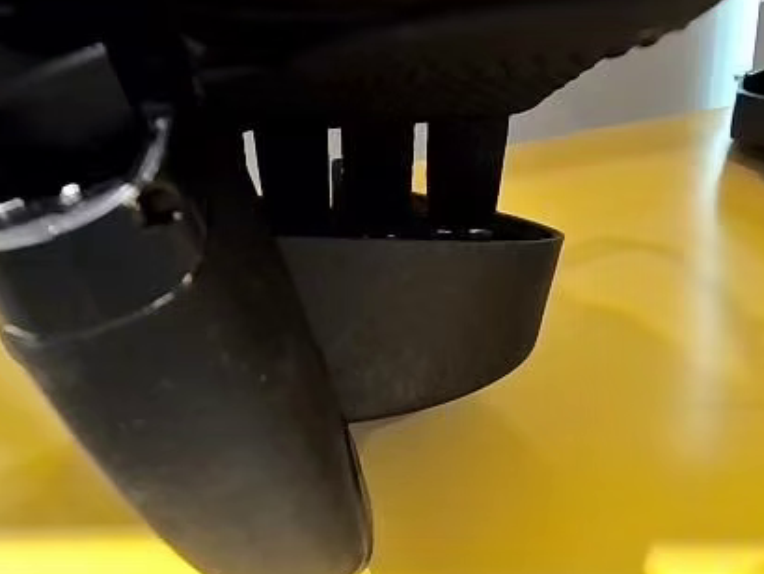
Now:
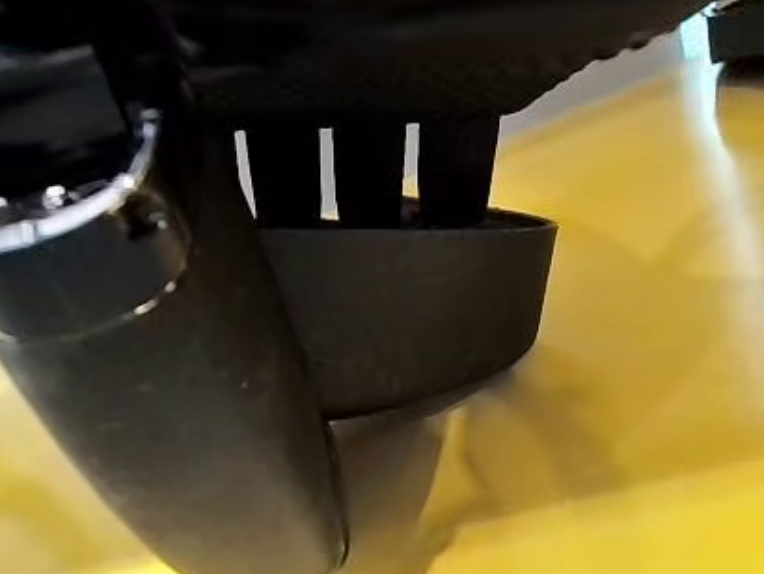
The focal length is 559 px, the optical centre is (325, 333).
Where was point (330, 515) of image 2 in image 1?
on the gripper
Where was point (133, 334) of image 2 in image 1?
on the gripper
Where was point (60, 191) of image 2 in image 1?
on the gripper
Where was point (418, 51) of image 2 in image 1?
on the gripper
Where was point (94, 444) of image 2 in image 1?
on the gripper
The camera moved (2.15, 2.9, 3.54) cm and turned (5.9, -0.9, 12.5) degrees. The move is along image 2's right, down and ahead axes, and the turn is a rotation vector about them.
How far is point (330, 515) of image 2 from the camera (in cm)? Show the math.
Same point in image 1: it moves with the camera, so can't triangulate
Depth ≈ 8.3 cm
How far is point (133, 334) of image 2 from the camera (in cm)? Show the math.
Same point in image 1: it moves with the camera, so can't triangulate
Depth ≈ 5.8 cm
